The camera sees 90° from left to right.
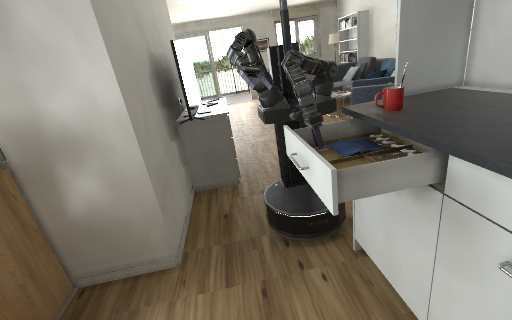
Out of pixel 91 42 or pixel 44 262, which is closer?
pixel 91 42

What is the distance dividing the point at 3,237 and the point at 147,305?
2.607 feet

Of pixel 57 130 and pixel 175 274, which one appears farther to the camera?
pixel 175 274

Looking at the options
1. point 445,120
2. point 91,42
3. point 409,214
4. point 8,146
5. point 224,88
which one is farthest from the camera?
point 224,88

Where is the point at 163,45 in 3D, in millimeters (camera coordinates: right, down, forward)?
(-946, -1172, 2628)

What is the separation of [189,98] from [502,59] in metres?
1.967

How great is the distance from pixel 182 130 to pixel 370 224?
1.837 meters

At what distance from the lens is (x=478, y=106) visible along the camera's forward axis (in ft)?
3.123

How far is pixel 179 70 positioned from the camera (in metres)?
2.001

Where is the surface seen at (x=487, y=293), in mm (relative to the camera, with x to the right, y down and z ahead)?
(646, 373, 717)

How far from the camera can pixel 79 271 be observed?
164.4 centimetres

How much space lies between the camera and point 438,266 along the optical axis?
890 millimetres

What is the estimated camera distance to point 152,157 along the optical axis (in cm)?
161.4

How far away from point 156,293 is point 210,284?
0.327m

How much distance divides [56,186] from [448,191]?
5.991 feet

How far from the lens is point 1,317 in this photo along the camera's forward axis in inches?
46.51

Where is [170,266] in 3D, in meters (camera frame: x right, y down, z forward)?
(-0.569, 0.709, 1.710)

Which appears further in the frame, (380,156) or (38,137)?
(38,137)

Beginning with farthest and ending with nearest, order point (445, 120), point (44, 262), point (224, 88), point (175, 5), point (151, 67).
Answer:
1. point (224, 88)
2. point (175, 5)
3. point (151, 67)
4. point (44, 262)
5. point (445, 120)

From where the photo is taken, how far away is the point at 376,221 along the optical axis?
126.4 centimetres

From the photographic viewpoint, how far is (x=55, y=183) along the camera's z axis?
4.694ft

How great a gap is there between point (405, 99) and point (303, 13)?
7.578 meters

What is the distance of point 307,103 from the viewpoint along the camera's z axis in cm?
108.0
